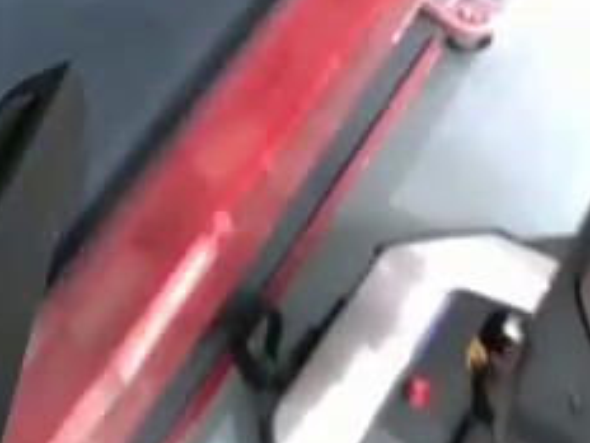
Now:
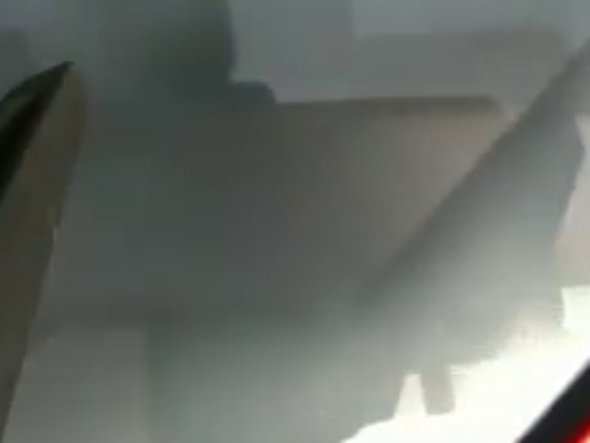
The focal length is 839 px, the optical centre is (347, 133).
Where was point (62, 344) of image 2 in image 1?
out of view
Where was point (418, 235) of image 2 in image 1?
out of view
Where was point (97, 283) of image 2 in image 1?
out of view
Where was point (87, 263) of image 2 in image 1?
out of view
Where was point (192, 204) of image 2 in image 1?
out of view
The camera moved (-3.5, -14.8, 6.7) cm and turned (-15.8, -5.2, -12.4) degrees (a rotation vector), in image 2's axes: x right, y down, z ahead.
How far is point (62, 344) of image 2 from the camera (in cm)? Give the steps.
Same point in image 1: out of view, so can't triangulate
Estimated depth ≈ 14.0 cm
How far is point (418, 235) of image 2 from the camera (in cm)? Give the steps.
Same point in image 1: out of view, so can't triangulate
Estimated depth ≈ 15.0 cm
